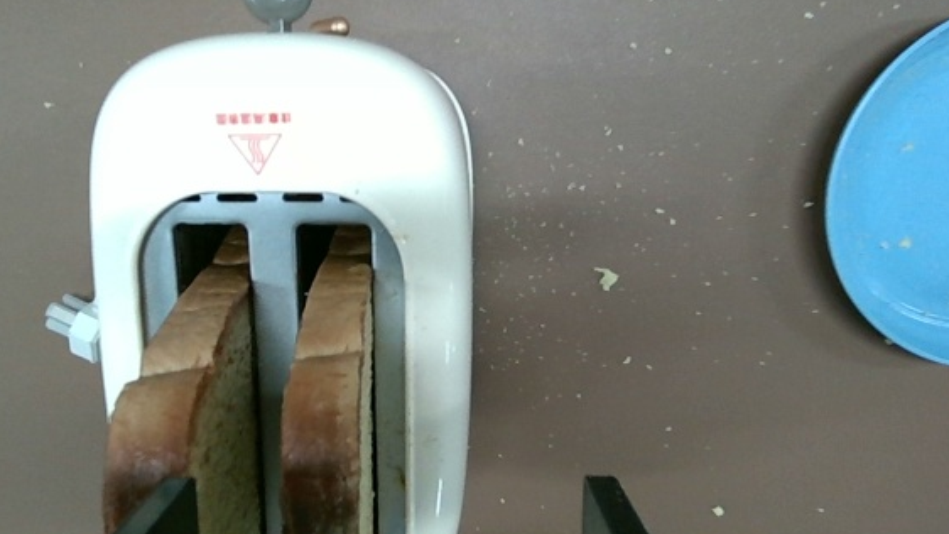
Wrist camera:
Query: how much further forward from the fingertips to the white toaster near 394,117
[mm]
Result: Estimated 48 millimeters.
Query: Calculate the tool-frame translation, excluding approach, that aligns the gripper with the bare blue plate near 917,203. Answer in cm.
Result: It's 27.7 centimeters to the right and 6.6 centimeters up in the gripper's frame.
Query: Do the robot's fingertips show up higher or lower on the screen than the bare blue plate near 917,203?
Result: In the photo, the robot's fingertips appear lower than the bare blue plate near 917,203.
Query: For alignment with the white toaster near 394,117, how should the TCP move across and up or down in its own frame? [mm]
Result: The alignment correction needed for the white toaster near 394,117 in the tool frame is 2 millimeters to the left and 97 millimeters up.
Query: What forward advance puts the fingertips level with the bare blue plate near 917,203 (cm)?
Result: 20.0 centimeters ahead.
